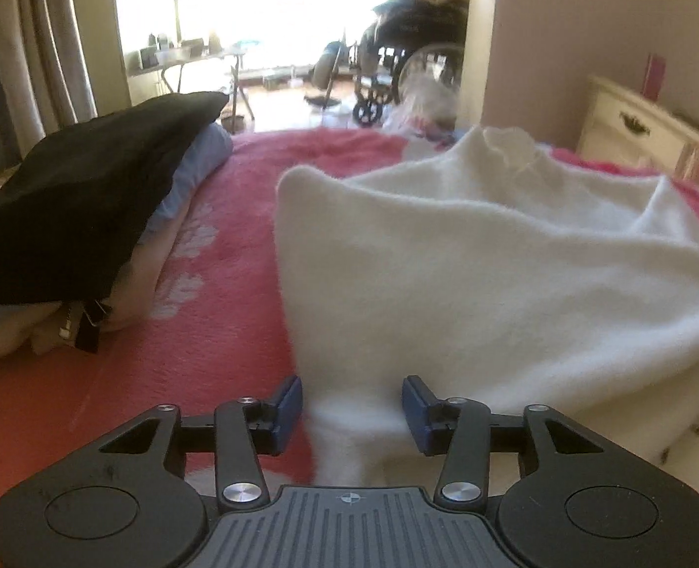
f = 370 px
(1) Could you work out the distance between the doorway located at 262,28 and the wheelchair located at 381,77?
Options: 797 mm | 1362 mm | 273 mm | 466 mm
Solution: 1362 mm
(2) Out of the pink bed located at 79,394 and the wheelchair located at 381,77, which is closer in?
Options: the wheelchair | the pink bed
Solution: the pink bed
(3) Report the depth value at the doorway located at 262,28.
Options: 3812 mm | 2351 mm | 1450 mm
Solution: 2351 mm
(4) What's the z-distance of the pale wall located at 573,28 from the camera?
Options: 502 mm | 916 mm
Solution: 916 mm
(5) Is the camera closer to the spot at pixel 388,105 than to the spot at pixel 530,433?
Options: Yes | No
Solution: No
